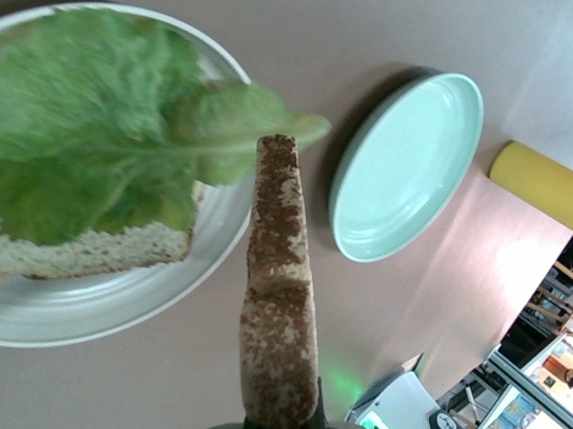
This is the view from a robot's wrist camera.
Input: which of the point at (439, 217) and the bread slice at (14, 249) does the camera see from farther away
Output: point at (439, 217)
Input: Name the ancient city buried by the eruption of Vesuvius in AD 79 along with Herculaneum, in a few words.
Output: Pompeii
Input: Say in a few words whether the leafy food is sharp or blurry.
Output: Somewhat blurry
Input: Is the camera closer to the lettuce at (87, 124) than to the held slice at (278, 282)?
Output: No
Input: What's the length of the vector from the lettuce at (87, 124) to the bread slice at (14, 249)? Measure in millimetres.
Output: 80
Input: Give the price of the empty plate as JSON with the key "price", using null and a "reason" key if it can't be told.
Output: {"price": null, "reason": "The price can't be told from the photo."}
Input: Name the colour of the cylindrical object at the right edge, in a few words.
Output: Yellow
